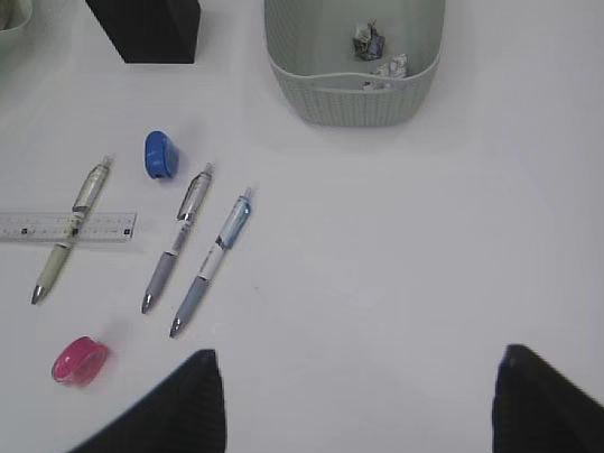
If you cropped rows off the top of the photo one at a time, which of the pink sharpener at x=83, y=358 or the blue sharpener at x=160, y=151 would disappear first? The blue sharpener
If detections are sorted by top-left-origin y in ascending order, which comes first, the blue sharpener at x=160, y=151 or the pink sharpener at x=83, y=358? The blue sharpener
